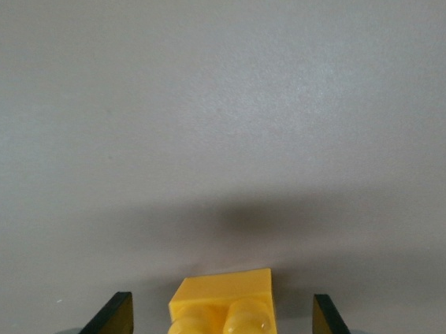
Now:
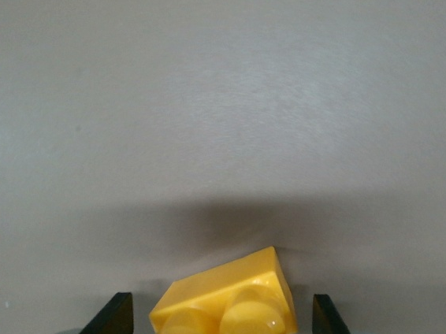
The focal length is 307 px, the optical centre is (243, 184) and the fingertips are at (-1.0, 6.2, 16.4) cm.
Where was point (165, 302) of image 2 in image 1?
[180, 294]
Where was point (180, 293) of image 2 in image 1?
[191, 290]
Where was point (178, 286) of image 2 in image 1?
[190, 282]
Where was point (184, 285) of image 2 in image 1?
[195, 283]
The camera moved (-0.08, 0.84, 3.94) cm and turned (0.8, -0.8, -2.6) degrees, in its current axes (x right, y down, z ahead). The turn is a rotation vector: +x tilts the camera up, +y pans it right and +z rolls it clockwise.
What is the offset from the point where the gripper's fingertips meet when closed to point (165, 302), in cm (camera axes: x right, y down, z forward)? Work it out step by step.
Same point in image 1: (180, 294)
Lens distortion: small, but the parallax is too slight for a reliable depth
Depth by eye ≈ 14.5 cm
Right of the camera = (x - centre x) * depth / focal length = (165 - 243) * 14.5 / 307 = -3.7 cm
Down from the camera = (y - centre y) * depth / focal length = (302 - 184) * 14.5 / 307 = 5.6 cm
From the fingertips = (right, down, depth) - fingertips = (-3.7, 5.6, 14.5) - (-1.0, 6.2, 16.4) = (-2.7, -0.6, -1.9) cm
Between the fingers? maybe
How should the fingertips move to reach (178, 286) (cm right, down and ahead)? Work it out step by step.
Same point in image 1: (190, 282)
Lens distortion: small
Without the rotation = (190, 282) rotated by (-0.8, 0.8, 2.6) degrees = (190, 284)
Disparity in x = 190 - 178 = 12 px
Pixels from centre = 190 - 243 = -53 px
Depth = (focal length * move right - pixels from centre * move ahead) / disparity = (307 * (-0.08) - (-53) * 3.94) / 12 = (-24.56 - (-208.82)) / 12 = 184.26 / 12 = 15.4 cm
Right of the camera = (x - centre x) * depth / focal length = (178 - 243) * 15.4 / 307 = -3.3 cm
Down from the camera = (y - centre y) * depth / focal length = (286 - 184) * 15.4 / 307 = 5.1 cm
From the fingertips = (right, down, depth) - fingertips = (-3.3, 5.1, 15.4) - (-1.0, 6.2, 16.4) = (-2.3, -1.1, -1.0) cm
Between the fingers? maybe
